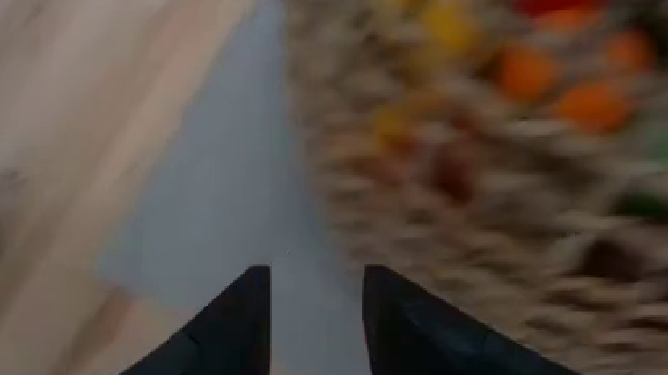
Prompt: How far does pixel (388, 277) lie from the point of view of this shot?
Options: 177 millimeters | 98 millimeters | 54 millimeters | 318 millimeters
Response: 98 millimeters

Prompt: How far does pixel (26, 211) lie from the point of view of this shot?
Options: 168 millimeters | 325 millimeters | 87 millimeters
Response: 325 millimeters

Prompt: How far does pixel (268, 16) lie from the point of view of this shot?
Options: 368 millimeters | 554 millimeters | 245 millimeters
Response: 368 millimeters

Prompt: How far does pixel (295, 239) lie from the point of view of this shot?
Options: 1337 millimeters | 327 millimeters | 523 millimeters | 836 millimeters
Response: 327 millimeters

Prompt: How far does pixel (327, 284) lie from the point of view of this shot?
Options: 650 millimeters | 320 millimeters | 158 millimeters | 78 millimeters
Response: 320 millimeters

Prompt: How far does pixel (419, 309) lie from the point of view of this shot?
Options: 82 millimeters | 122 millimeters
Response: 82 millimeters

